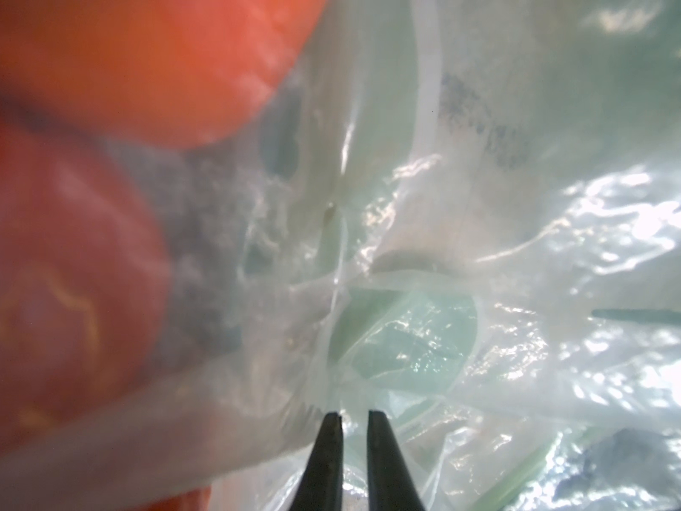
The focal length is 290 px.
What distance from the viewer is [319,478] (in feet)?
0.218

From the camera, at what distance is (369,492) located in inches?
2.92

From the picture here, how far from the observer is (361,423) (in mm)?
138

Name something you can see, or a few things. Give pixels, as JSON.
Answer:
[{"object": "bag", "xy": [393, 248]}]

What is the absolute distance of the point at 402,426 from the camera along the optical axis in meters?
0.145

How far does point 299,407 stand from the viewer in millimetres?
130
